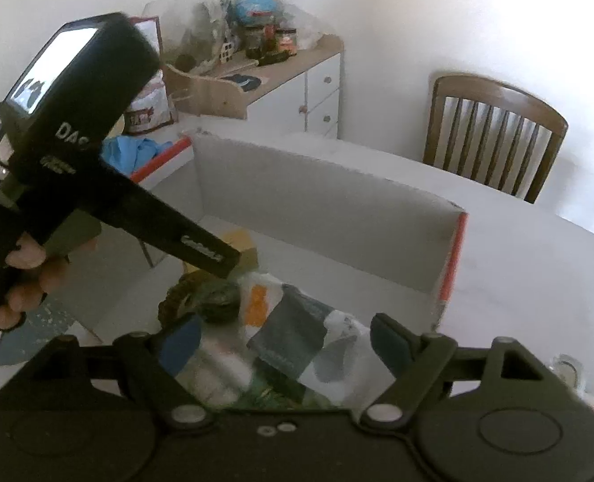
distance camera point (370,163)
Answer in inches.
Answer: Somewhere near 19 inches.
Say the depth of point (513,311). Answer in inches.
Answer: Roughly 11 inches from the viewpoint.
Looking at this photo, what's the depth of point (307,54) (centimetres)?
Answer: I'd say 87 centimetres.
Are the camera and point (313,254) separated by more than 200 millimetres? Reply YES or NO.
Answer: YES
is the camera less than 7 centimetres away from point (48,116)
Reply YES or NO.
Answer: NO
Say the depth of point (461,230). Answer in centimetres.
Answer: Maybe 22 centimetres.
